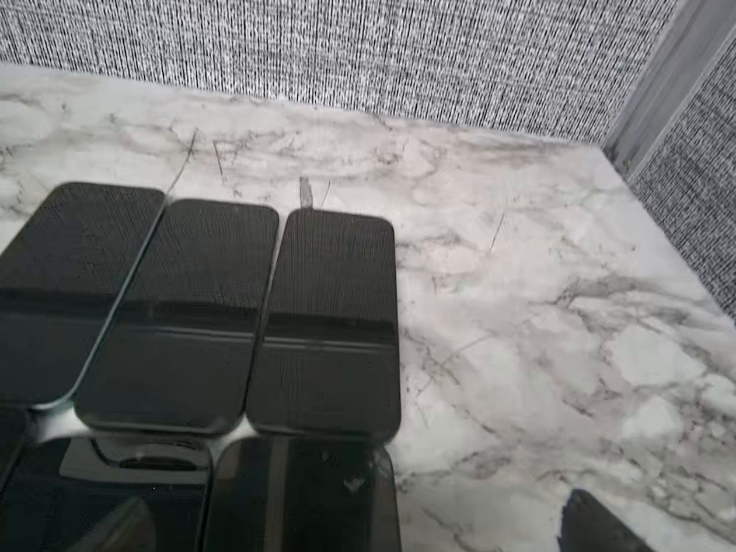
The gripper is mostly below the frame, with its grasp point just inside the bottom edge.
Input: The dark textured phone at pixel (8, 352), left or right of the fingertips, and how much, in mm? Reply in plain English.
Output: Relative to the jaws, the side-to-side position of the dark textured phone at pixel (8, 352) is 150 millimeters left.
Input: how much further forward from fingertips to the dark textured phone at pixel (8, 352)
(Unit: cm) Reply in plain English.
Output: Along the tool axis, the dark textured phone at pixel (8, 352) sits beyond the tool tip by 8.7 centimeters.
